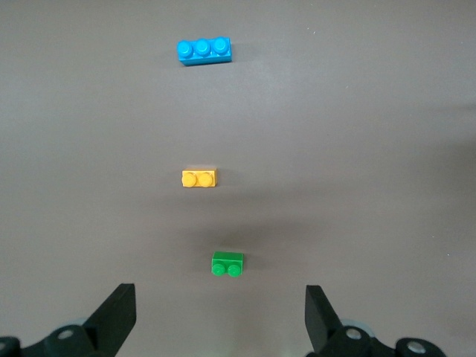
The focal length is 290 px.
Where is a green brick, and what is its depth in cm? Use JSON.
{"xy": [225, 262], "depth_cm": 58.4}
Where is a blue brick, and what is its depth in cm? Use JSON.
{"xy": [204, 51], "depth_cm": 50.9}
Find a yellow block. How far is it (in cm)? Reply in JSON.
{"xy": [194, 178], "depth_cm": 54.9}
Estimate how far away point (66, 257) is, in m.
0.636
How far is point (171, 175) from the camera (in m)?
0.594
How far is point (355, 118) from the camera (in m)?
0.562
